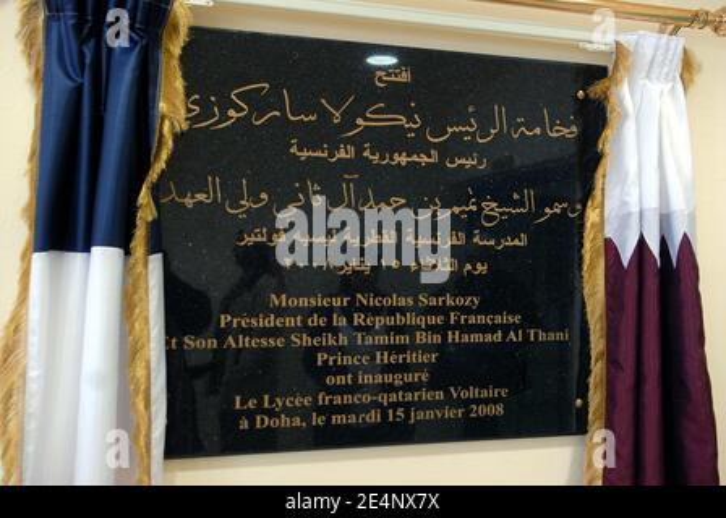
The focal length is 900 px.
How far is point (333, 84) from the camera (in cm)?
154.5
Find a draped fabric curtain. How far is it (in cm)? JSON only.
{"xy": [650, 279], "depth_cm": 160.0}
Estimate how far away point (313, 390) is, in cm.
151.7
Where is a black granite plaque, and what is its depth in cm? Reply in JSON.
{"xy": [373, 314], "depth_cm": 154.2}
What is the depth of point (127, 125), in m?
1.414
